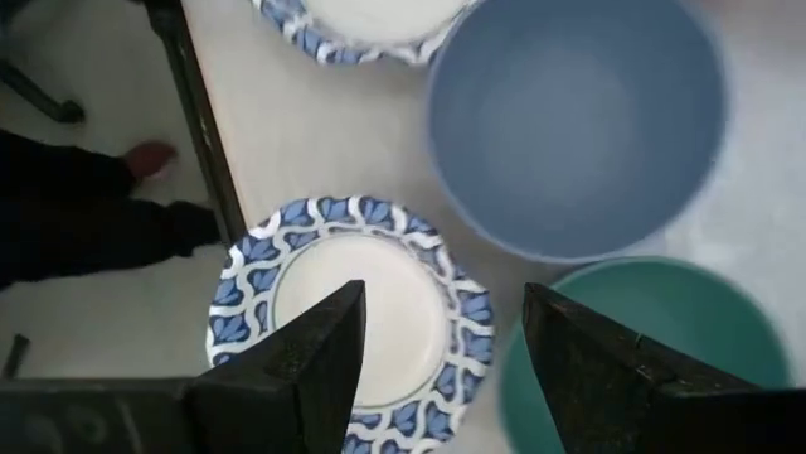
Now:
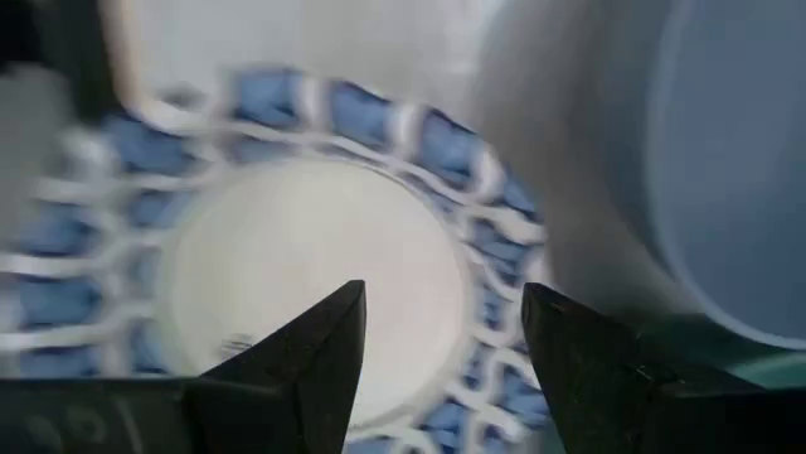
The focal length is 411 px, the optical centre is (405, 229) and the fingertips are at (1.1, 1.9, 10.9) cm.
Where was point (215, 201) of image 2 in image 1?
[287, 271]
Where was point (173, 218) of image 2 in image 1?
[269, 284]
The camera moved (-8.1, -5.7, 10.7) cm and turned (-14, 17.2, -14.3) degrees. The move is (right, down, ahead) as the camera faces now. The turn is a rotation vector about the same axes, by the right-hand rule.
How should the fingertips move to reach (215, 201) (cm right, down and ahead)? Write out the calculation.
Match in image 1: (287, 271)
Lens distortion: small
With the camera's turn undone = (287, 271) rotated by (14, -17.2, 14.3) degrees = (139, 116)
Disparity in y = 116 - 201 = -85 px
Pixels from centre = 116 - 229 = -113 px
Depth = (focal length · move down - pixels from centre · move ahead) / disparity = (411 · (-5.7) - (-113) · 10.7) / (-85) = (-2342.7 - (-1209.1)) / (-85) = -1133.6 / (-85) = 13.3 cm
Right of the camera = (x - centre x) · depth / focal length = (215 - 405) · 13.3 / 411 = -6.1 cm
Down from the camera = (y - centre y) · depth / focal length = (201 - 229) · 13.3 / 411 = -0.9 cm
Offset = (right, down, depth) - fingertips = (-6.1, -0.9, 13.3) - (1.1, 1.9, 10.9) = (-7.2, -2.8, 2.4) cm
Between the fingers? no
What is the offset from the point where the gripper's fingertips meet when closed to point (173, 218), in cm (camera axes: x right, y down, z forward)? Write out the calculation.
Match in image 1: (269, 284)
Lens distortion: small
With the camera's turn undone = (269, 284) rotated by (14, -17.2, 14.3) degrees = (113, 125)
Disparity in y = 125 - 218 = -93 px
Pixels from centre = 125 - 229 = -104 px
Depth = (focal length · move down - pixels from centre · move ahead) / disparity = (411 · (-5.7) - (-104) · 10.7) / (-93) = (-2342.7 - (-1112.8)) / (-93) = -1229.9 / (-93) = 13.2 cm
Right of the camera = (x - centre x) · depth / focal length = (173 - 405) · 13.2 / 411 = -7.5 cm
Down from the camera = (y - centre y) · depth / focal length = (218 - 229) · 13.2 / 411 = -0.4 cm
Offset = (right, down, depth) - fingertips = (-7.5, -0.4, 13.2) - (1.1, 1.9, 10.9) = (-8.6, -2.3, 2.3) cm
Between the fingers? no
